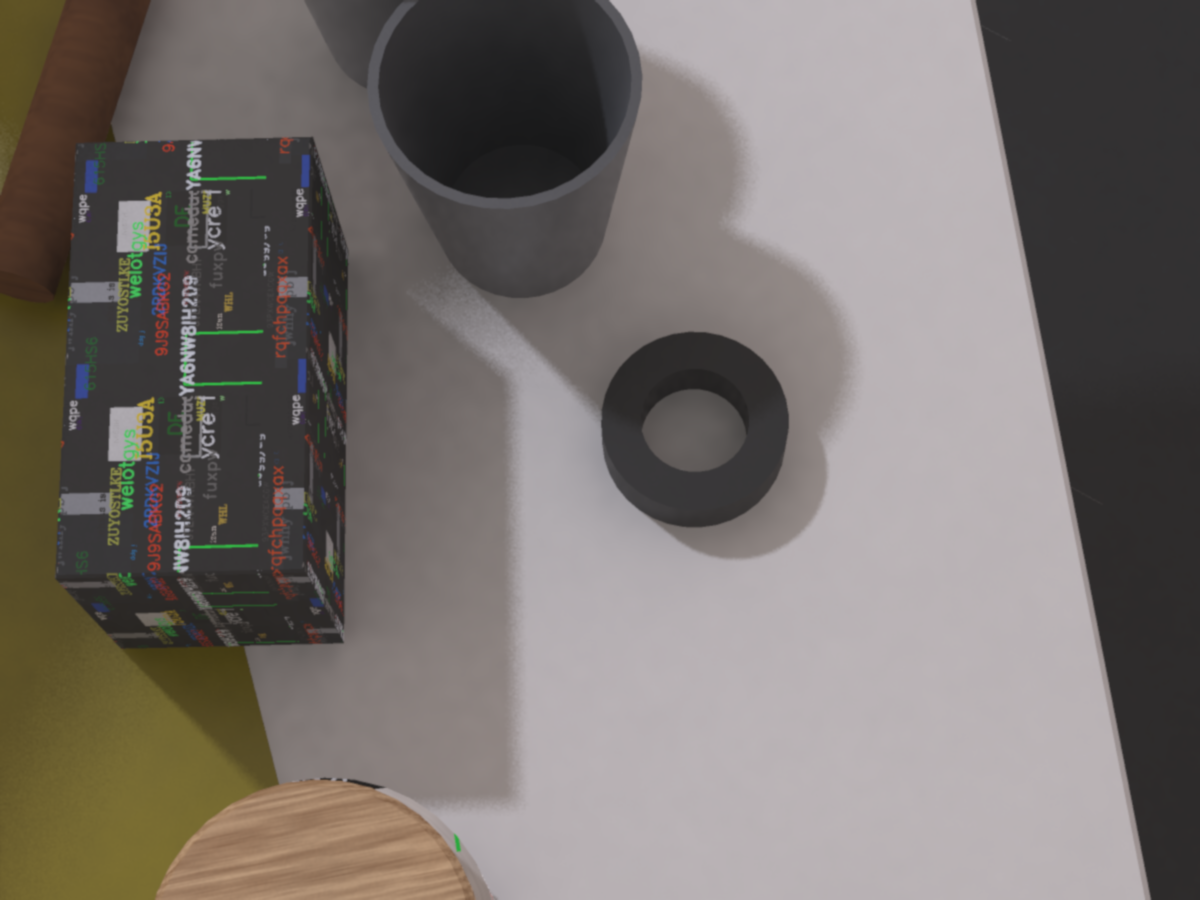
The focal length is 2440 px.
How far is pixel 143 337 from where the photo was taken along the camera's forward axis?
0.66 meters

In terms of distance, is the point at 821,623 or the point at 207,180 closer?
the point at 207,180

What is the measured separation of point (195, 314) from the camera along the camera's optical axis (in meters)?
0.66

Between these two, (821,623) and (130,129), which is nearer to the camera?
(821,623)

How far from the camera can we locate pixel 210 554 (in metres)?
0.64

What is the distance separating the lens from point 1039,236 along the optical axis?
1520 millimetres

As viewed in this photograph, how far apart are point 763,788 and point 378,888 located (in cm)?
15.6

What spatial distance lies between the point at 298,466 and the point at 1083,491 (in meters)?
0.90

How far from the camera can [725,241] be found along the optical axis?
0.76m

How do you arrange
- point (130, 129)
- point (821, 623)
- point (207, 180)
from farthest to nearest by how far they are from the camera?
point (130, 129), point (821, 623), point (207, 180)

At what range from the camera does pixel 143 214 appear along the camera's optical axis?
669 millimetres

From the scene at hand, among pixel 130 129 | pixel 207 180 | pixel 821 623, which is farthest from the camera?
pixel 130 129

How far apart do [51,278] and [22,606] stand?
10.0cm

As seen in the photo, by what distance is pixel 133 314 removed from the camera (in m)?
0.66

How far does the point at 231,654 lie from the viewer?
2.361 feet

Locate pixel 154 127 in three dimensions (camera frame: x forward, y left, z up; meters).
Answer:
(0.772, 0.141, 0.102)

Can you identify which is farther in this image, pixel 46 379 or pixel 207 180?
pixel 46 379

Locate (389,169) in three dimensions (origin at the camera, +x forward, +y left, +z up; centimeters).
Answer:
(76.6, 6.6, 8.8)

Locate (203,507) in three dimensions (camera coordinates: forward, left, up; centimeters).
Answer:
(64.4, 10.5, -1.5)

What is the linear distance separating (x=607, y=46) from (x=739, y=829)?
0.744ft

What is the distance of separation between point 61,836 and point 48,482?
10.7 centimetres

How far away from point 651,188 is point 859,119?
7.0cm

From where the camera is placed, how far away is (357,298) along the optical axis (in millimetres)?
753
